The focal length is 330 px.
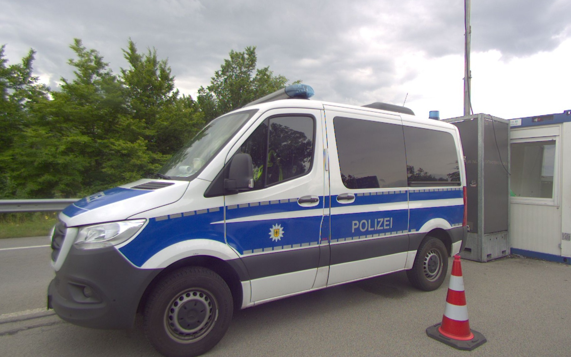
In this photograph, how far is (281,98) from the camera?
3.63 meters

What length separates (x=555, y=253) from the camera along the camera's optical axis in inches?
237

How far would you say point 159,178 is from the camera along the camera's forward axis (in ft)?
9.35

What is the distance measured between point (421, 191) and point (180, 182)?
3073 millimetres

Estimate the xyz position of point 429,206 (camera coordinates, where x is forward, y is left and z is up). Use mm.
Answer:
(4311, -1928, -367)

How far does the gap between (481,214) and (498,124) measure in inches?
76.9

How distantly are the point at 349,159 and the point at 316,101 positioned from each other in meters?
0.71

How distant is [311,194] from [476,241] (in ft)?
14.2

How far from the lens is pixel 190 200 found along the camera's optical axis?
8.97 feet

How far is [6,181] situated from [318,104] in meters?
12.6

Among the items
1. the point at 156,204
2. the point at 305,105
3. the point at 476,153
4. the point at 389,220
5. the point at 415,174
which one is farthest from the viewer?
the point at 476,153

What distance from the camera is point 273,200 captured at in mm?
3117

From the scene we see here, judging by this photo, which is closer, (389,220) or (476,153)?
(389,220)

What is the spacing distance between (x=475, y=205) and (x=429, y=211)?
2.39 m

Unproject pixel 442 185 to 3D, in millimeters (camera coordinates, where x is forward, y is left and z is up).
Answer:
(4320, -2121, -86)

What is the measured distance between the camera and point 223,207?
9.33ft

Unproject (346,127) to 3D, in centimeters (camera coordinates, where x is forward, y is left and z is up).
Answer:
(359, -68, 54)

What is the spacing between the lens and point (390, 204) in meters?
3.90

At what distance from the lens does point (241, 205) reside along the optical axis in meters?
2.90

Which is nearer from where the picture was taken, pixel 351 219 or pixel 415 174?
pixel 351 219

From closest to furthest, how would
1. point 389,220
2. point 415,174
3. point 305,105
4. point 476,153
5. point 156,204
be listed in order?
point 156,204 < point 305,105 < point 389,220 < point 415,174 < point 476,153

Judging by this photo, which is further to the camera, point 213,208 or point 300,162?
point 300,162

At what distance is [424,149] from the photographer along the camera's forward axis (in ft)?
15.6
